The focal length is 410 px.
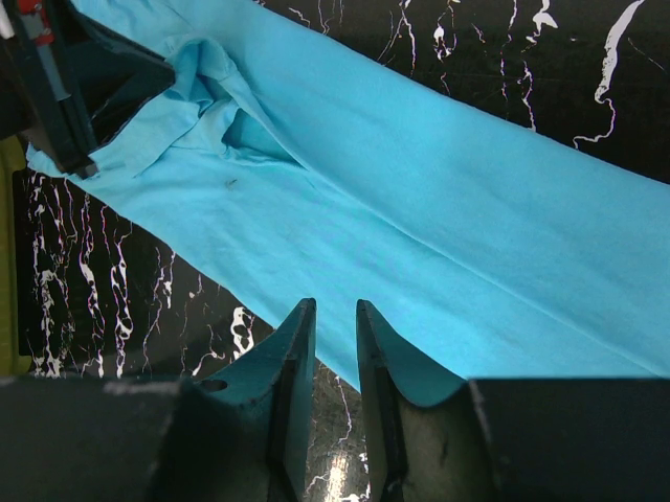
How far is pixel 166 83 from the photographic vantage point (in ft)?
0.880

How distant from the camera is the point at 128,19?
341 millimetres

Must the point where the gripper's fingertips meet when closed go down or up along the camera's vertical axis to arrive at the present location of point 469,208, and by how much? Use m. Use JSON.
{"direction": "up", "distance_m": 0.048}

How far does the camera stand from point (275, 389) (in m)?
0.073

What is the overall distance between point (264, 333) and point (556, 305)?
218 mm

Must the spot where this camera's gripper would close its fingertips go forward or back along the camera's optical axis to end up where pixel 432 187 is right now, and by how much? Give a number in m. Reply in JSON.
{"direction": "forward", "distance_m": 0.107}

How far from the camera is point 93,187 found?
40.2 cm

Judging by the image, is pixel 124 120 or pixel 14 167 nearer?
pixel 124 120

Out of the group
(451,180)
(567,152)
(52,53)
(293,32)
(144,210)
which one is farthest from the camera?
(144,210)

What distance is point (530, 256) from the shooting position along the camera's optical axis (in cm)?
23.6

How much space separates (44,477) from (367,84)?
0.891ft

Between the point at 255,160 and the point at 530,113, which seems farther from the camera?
the point at 255,160

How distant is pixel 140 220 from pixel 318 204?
18.8cm

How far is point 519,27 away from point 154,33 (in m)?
0.282

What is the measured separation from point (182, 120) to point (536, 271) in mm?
288

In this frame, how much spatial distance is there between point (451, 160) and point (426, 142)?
2.0 centimetres

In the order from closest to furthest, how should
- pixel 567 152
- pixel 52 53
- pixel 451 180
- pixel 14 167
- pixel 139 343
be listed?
pixel 52 53 → pixel 567 152 → pixel 451 180 → pixel 139 343 → pixel 14 167

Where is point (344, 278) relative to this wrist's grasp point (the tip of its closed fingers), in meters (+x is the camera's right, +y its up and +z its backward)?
(0.006, 0.003, -0.143)

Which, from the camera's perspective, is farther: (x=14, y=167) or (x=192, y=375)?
(x=14, y=167)

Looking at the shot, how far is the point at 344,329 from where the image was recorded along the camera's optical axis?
0.298 meters

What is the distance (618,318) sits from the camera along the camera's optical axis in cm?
22.0

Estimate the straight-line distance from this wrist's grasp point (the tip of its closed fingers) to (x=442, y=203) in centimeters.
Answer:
13.5

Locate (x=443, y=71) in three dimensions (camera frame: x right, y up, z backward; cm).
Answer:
(6.3, 11.1, -24.6)

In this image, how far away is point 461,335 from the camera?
0.260 meters

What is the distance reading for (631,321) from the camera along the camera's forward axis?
217 mm

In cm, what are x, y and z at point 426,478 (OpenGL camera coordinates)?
(0.9, -2.4, -4.3)

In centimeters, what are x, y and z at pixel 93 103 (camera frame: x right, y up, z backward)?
(-13.7, 8.5, -22.6)
